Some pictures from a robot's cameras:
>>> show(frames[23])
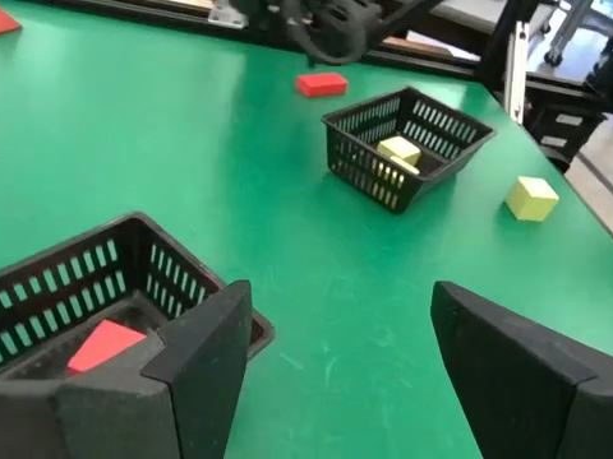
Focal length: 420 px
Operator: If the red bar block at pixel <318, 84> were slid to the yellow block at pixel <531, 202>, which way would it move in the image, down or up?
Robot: down
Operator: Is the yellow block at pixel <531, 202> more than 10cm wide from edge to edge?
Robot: no
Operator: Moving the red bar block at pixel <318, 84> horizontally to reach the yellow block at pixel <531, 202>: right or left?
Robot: right
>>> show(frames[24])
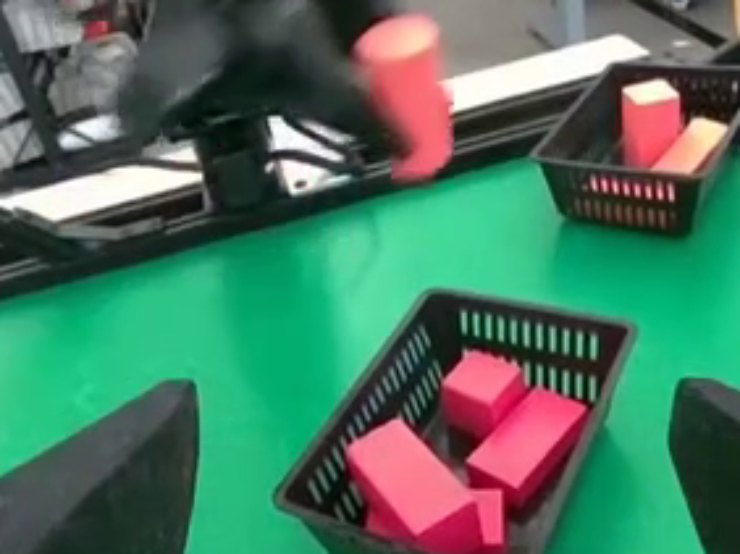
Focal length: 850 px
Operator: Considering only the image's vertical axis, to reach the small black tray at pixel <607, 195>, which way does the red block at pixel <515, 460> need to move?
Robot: up
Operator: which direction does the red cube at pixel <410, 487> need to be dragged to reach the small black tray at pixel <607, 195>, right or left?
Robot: right
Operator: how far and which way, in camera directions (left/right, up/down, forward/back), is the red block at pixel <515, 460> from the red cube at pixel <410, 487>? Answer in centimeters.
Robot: 5.1 to the right, 0.2 up, 3.9 forward
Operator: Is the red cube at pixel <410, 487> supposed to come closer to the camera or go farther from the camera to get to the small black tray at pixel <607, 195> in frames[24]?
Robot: farther
